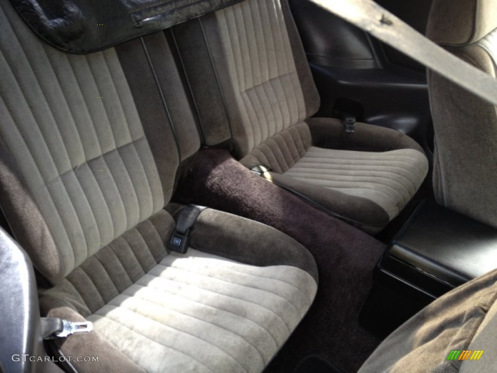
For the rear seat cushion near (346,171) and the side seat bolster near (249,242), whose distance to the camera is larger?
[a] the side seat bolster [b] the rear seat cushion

[b]

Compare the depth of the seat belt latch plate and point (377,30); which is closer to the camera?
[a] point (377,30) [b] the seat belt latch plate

[a]

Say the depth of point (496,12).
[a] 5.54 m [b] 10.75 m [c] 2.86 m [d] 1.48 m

[d]

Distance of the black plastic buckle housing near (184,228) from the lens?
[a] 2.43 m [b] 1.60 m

[b]

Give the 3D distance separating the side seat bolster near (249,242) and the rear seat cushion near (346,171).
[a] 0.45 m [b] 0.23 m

[a]

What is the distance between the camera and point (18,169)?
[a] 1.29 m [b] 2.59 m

[a]

